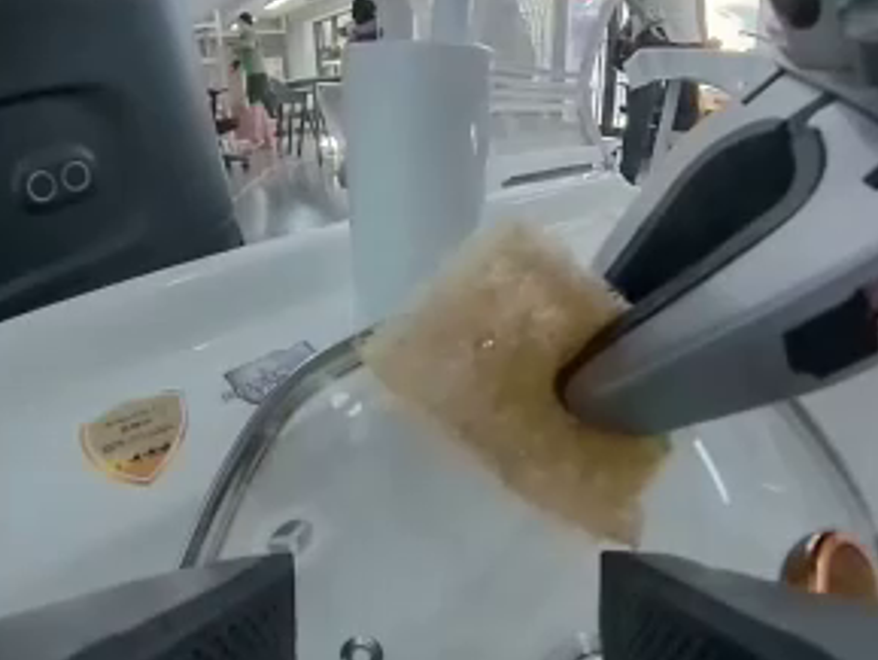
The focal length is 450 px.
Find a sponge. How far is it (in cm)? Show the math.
Location: (478, 354)
Opposite edges: (483, 465), (616, 294)
Size in pixels = sqrt((616 - 483)^2 + (465 - 294)^2) = 217 px
True size: about 6.1 cm
Distance from the camera = focal length * true size / size in pixels = 450 * 6.1 / 217 = 12.6 cm
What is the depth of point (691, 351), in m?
0.10
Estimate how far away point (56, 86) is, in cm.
22.9
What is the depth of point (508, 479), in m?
0.12
